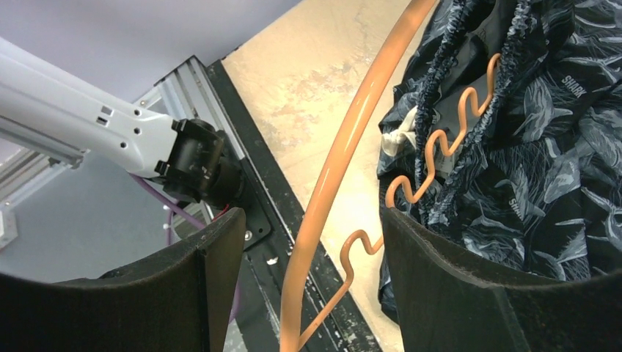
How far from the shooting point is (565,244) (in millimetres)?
297

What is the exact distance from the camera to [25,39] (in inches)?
18.25

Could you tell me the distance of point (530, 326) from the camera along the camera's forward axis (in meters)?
0.052

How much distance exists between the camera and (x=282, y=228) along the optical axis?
43.1cm

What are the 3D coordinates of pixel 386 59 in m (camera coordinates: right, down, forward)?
(0.032, -0.057, 0.148)

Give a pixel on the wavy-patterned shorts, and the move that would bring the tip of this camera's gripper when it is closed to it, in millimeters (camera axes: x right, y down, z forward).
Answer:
[557,147], offset (247, -50, 172)

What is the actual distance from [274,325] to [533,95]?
0.390 meters

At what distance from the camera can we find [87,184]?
57.9 centimetres

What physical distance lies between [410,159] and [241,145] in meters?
0.274

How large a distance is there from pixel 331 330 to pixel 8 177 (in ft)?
2.526

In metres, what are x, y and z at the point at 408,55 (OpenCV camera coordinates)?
(0.132, -0.182, 0.458)

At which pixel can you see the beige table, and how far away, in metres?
(323, 66), 0.500 metres

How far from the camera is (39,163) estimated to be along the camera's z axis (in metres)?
0.651

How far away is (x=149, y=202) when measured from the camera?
515mm

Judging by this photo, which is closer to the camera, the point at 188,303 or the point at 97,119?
the point at 188,303

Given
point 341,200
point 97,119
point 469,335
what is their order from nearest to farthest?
point 469,335, point 97,119, point 341,200

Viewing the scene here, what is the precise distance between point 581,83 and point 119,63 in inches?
26.19

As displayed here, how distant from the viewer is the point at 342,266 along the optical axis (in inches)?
15.42

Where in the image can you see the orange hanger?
(345,139)

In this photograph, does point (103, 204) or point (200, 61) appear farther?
point (200, 61)
